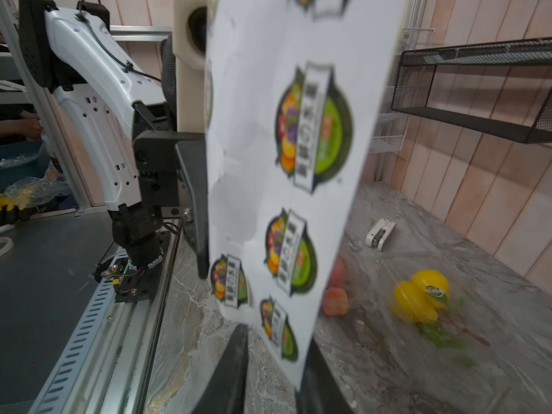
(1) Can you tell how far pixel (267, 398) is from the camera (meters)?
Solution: 0.308 m from the camera.
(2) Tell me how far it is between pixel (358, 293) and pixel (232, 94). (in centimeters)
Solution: ~45.6 cm
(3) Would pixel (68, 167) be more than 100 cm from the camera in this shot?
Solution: No
